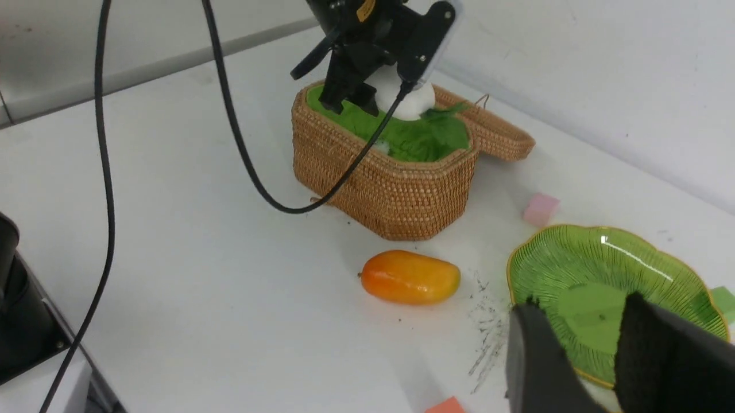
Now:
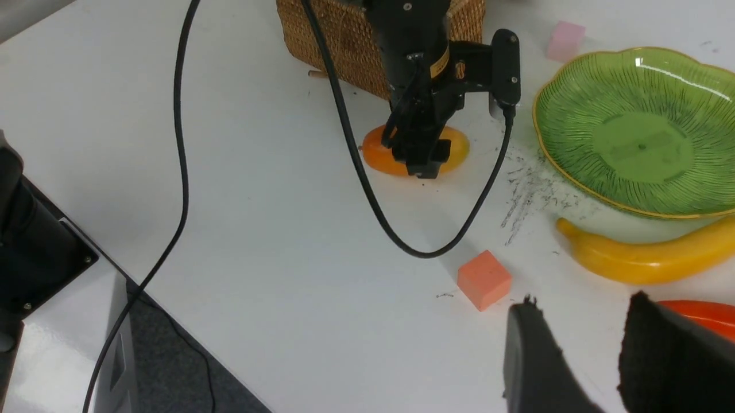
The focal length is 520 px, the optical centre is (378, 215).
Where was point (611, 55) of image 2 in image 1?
[580, 229]
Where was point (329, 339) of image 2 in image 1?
out of view
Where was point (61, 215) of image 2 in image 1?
[43, 296]
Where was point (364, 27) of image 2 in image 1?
[368, 172]
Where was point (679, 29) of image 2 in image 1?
[640, 215]
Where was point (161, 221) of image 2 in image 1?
[142, 317]
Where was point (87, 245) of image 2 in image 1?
[62, 329]
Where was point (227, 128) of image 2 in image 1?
[224, 236]
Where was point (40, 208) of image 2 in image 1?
[32, 289]
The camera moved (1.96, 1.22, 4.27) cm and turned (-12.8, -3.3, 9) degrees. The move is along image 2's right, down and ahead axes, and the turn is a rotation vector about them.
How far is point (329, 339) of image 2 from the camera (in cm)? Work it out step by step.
Same point in image 1: out of view, so can't triangulate
Depth by eye ≈ 49.4 cm
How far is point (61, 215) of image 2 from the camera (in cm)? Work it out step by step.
Same point in image 1: (43, 296)
Lens distortion: small
Corrected for the turn = (43, 296) rotated by (12.8, 3.3, -9) degrees = (97, 225)
Disparity in x = 97 - 61 = 36 px
Pixels from centre = 97 - 378 = -281 px
Depth = (focal length · move right - pixels from centre · move ahead) / disparity = (520 · 1.96 - (-281) · 4.27) / 36 = (1019.2 - (-1199.87)) / 36 = 2219.07 / 36 = 61.6 cm
